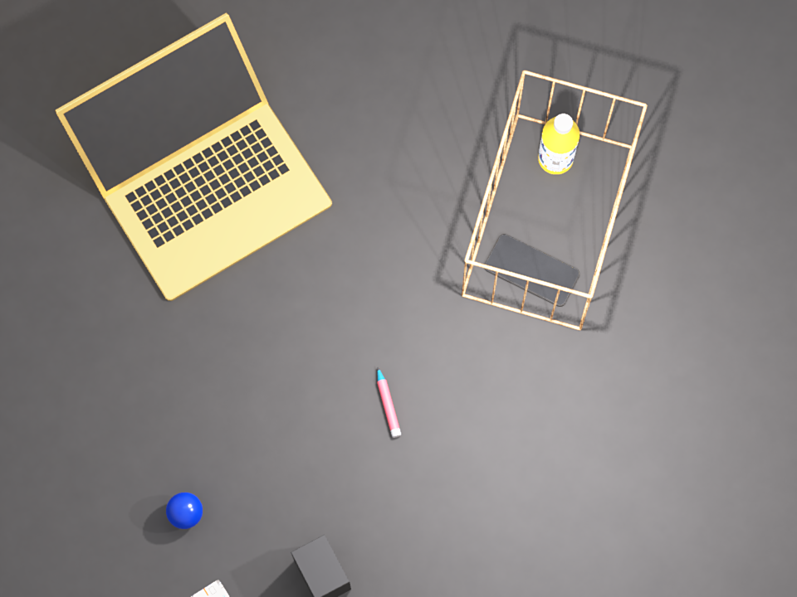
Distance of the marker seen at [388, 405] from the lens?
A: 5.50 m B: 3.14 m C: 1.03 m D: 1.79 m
B
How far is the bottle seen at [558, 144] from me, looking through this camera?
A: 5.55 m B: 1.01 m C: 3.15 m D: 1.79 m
C
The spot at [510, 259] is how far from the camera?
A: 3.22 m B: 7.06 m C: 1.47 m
A
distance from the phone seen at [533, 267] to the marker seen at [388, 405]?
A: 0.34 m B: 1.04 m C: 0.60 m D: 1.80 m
A
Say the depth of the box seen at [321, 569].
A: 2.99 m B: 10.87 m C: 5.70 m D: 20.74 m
A
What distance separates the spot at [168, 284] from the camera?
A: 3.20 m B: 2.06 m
A
